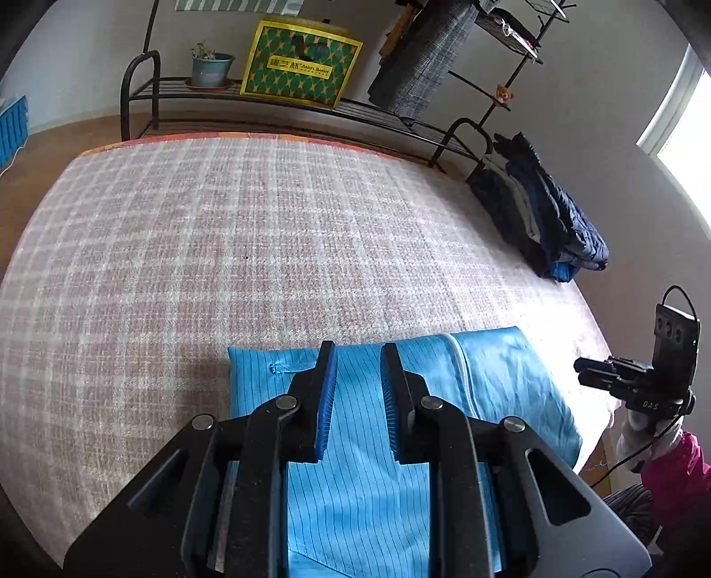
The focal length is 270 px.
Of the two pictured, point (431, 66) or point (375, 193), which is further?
point (431, 66)

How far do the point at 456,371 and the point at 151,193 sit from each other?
390 millimetres

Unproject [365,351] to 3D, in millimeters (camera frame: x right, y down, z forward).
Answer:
(7, 54, 205)

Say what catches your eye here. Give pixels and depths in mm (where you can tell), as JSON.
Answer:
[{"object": "green-yellow bag", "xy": [302, 65], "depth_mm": 638}, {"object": "plaid bed", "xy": [222, 245], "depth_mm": 252}, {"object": "potted plant", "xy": [209, 67], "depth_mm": 573}, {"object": "black metal rack", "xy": [155, 87]}, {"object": "light blue pinstriped garment", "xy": [356, 445], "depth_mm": 159}]

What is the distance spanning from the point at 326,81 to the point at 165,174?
671 mm

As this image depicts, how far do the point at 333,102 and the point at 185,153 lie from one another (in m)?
0.639

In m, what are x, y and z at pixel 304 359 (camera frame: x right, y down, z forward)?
(-0.037, 0.056, 0.186)

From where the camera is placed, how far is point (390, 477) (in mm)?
151

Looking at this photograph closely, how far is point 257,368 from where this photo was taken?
0.562 ft

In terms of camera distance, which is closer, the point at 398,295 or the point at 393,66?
the point at 398,295

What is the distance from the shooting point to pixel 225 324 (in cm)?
20.9

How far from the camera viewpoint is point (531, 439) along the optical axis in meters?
0.052

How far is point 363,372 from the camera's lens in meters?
0.190

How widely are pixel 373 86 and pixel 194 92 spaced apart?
2.009ft

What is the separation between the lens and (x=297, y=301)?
0.805 ft

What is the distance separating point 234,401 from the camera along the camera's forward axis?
153 mm

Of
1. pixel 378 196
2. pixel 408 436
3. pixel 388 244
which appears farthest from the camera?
pixel 378 196

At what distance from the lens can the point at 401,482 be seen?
150mm
